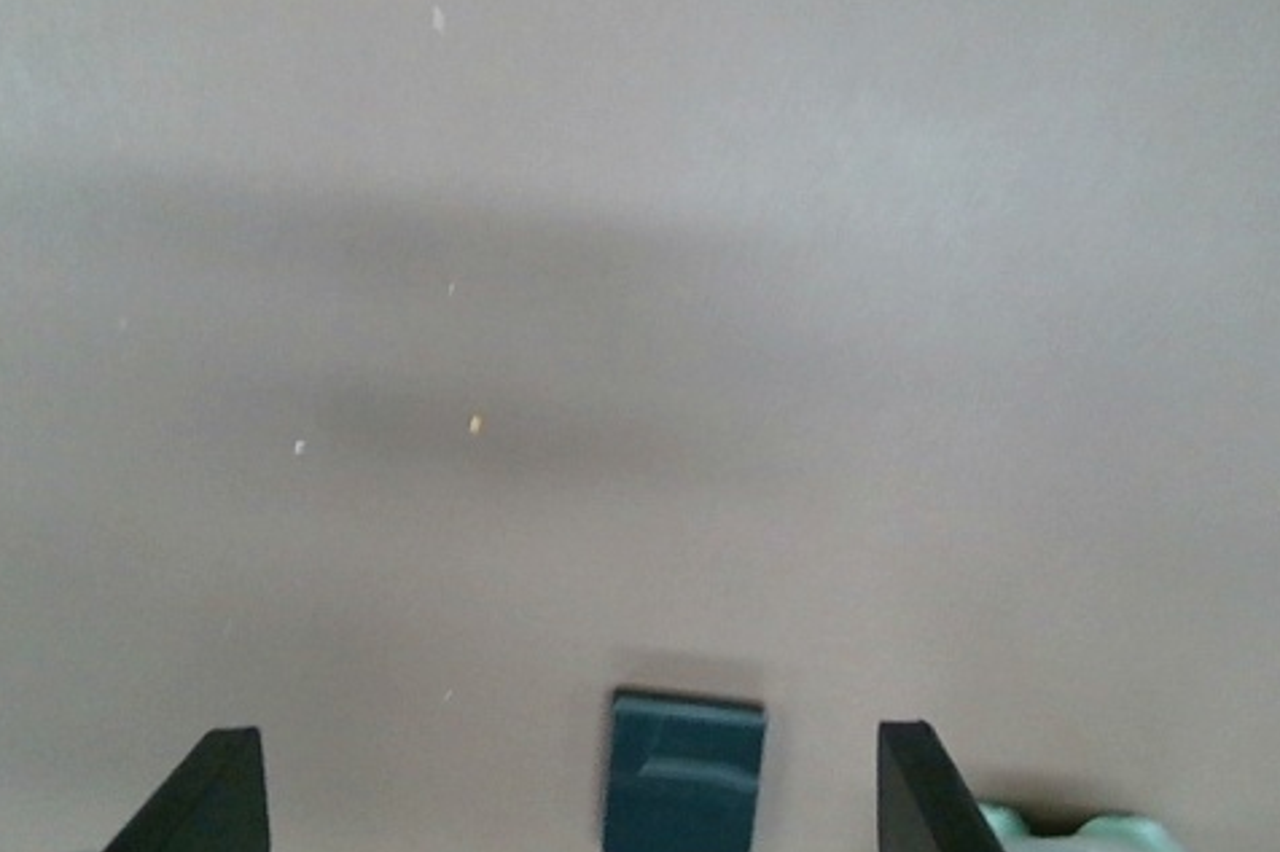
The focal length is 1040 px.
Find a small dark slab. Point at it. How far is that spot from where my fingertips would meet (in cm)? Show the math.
Where the fingertips would meet: at (572, 743), depth ≈ 16.4 cm
Small dark slab: at (684, 783), depth ≈ 48.8 cm
Forward = object depth − fingertip depth = 48.8 − 16.4 = 32.4 cm
Right of the fingertips ≈ 3.1 cm
Down from the fingertips ≈ 13.7 cm
Straight-line distance = √(forward² + right² + down²) = √(32.4² + 3.1² + 13.7²) = 35.3 cm
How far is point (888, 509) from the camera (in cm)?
47.0
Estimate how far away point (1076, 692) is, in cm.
47.8
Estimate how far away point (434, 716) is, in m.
0.498
